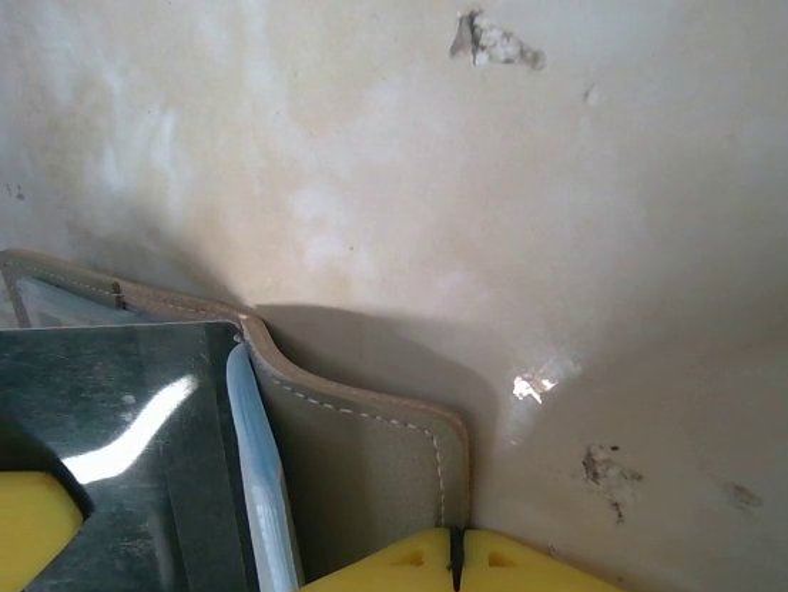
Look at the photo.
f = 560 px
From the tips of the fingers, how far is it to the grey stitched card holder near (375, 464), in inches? About 0.8 in from the grey stitched card holder near (375, 464).
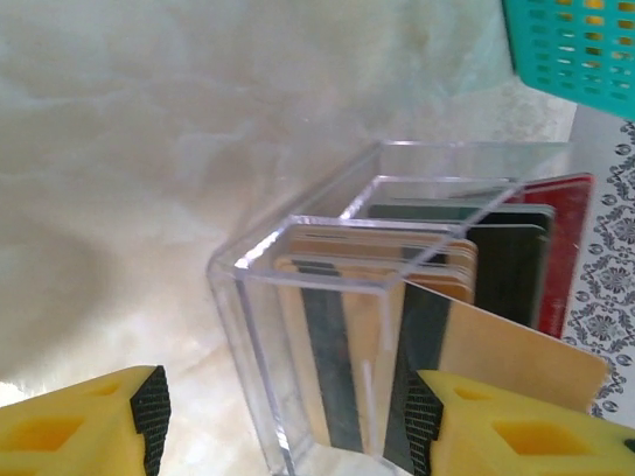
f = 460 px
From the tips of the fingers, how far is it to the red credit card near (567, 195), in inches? About 5.0 in from the red credit card near (567, 195).
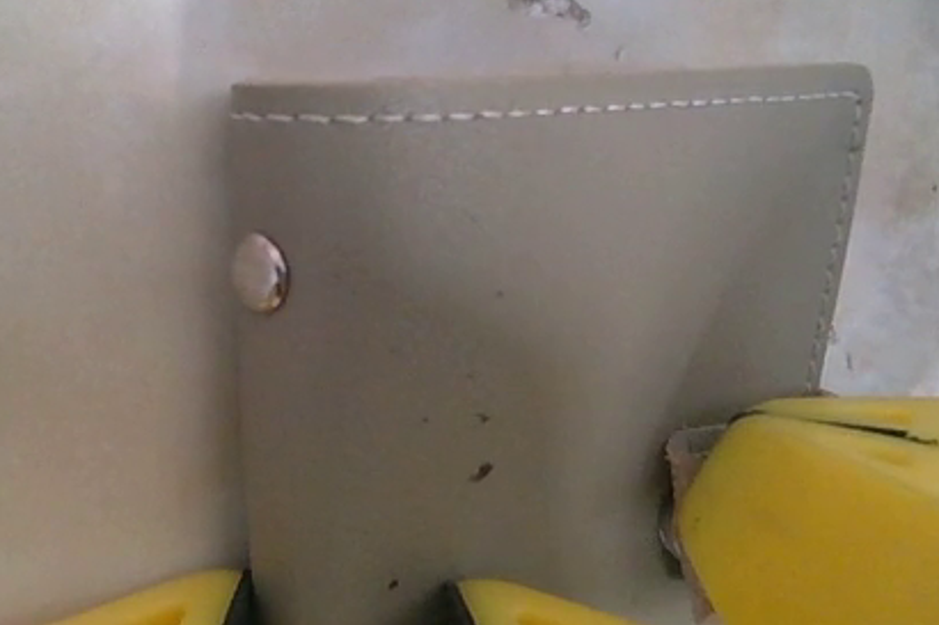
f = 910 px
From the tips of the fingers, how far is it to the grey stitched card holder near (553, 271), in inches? About 1.6 in from the grey stitched card holder near (553, 271).
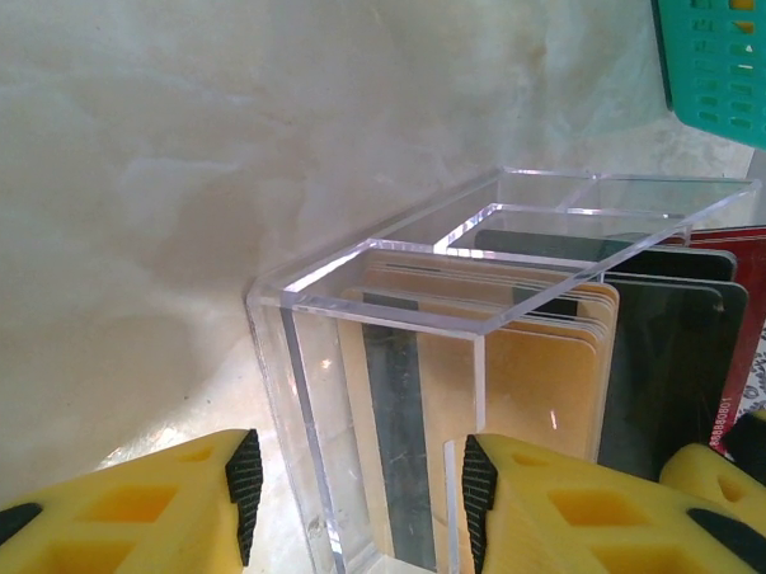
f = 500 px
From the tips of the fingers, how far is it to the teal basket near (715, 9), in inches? About 8.1 in from the teal basket near (715, 9).
